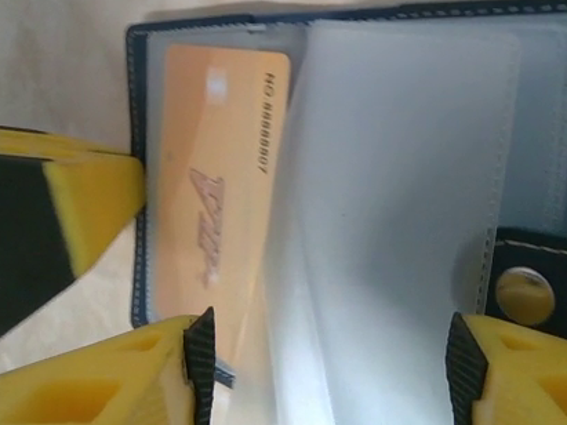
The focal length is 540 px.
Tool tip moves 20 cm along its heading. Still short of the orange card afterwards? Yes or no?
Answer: No.
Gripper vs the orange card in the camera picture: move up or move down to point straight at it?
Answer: Nudge it up.
